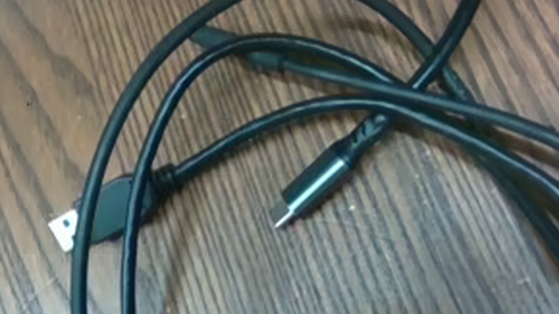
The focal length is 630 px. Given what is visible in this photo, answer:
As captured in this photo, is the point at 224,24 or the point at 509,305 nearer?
the point at 509,305

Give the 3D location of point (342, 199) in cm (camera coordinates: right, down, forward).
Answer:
(1.7, 1.3, 18.9)

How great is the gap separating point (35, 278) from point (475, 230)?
141 millimetres

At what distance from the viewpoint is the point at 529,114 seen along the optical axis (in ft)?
0.60

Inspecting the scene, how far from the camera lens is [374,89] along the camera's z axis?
18.5 cm

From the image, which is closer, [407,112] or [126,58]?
[407,112]

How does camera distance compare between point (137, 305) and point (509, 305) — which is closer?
point (509, 305)

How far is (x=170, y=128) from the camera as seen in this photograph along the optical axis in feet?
0.68

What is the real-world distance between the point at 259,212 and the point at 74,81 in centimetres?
8.6

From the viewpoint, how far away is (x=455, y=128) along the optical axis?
0.589 feet

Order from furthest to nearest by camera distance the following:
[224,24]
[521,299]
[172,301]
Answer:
[224,24], [172,301], [521,299]

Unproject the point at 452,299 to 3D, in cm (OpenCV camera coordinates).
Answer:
(4.5, 3.8, 17.5)

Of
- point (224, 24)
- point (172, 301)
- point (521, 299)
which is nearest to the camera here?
point (521, 299)

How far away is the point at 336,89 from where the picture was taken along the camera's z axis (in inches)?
7.78

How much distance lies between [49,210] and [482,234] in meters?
0.14

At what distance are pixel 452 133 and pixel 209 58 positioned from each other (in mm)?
74

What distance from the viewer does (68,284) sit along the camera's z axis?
203 mm

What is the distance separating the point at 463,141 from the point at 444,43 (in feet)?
0.10

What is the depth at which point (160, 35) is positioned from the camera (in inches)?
8.59

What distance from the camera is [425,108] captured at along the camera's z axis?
7.21 inches

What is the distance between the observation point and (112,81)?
21.8 cm

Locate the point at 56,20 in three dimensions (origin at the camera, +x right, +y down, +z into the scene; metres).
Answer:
(-0.084, -0.052, 0.231)

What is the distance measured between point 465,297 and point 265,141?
2.85 inches
